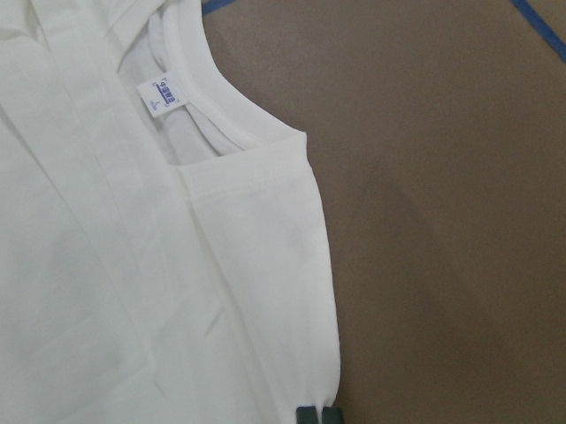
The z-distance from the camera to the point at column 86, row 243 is 24 cm.
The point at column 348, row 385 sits 22 cm from the camera.
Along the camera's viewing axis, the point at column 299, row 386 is 21 cm out.
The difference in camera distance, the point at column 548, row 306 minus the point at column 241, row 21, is -6 cm.
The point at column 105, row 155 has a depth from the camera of 25 cm.
